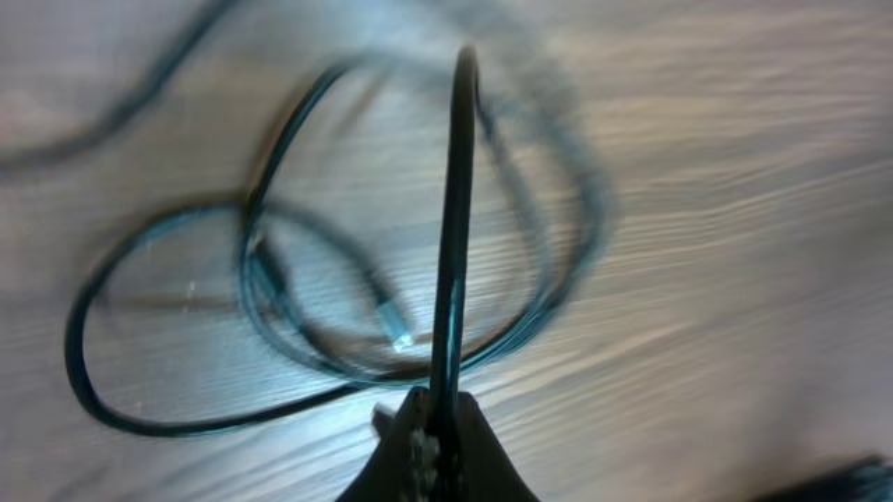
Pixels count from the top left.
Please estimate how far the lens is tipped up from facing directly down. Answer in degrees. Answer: 28 degrees
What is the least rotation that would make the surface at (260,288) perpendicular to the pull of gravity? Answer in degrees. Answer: 0 degrees
